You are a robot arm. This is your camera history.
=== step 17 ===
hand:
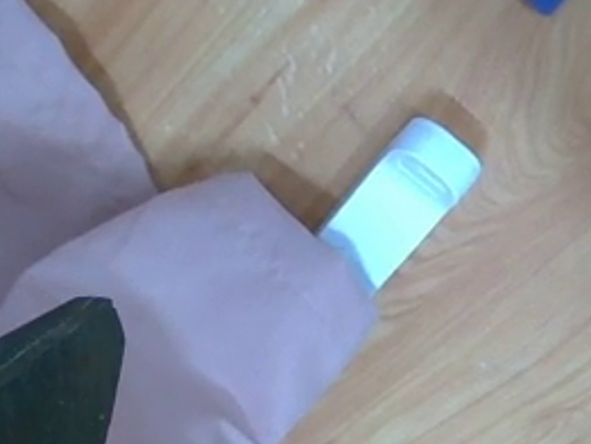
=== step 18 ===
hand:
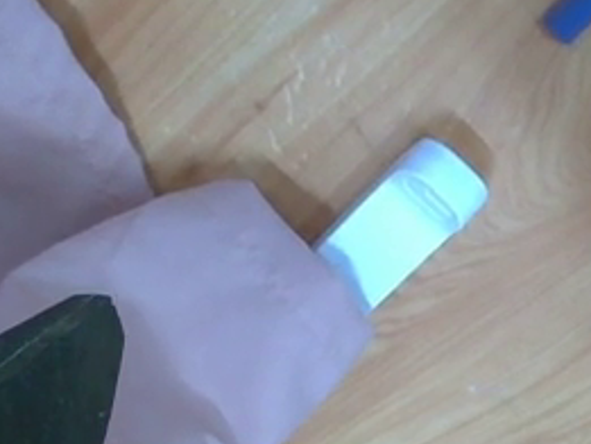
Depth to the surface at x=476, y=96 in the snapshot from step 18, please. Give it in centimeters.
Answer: 32.7 centimetres.
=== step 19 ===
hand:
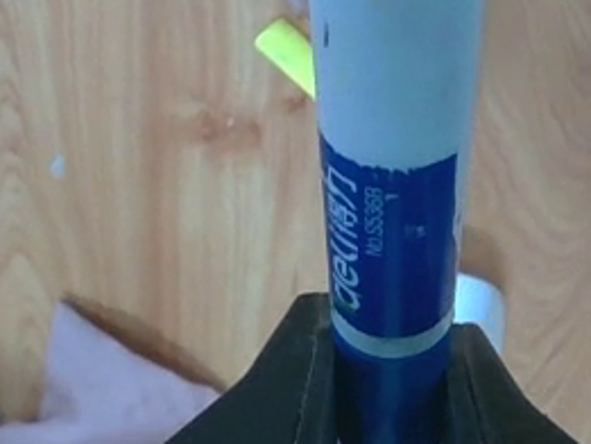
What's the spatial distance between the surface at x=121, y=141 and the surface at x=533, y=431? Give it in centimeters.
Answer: 28.2 centimetres.
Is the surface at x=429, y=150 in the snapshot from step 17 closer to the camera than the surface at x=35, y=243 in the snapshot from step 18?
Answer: Yes.
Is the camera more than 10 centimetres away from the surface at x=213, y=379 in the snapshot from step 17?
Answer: Yes.
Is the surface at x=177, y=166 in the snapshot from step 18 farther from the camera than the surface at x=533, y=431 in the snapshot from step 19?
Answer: Yes.
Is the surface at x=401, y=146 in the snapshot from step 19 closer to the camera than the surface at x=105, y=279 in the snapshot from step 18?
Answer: Yes.
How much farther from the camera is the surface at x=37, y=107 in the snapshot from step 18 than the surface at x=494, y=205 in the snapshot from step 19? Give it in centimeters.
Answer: 5.7 centimetres.
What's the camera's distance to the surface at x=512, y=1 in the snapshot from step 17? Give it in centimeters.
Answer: 32.1 centimetres.
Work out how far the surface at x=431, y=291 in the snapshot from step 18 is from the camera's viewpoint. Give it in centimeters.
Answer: 35.6 centimetres.
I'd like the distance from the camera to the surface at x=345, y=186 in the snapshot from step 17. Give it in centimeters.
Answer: 36.0 centimetres.
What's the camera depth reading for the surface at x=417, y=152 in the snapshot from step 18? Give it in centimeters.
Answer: 31.9 centimetres.
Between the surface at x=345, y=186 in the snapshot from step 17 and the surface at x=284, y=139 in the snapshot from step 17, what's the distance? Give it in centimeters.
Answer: 2.8 centimetres.
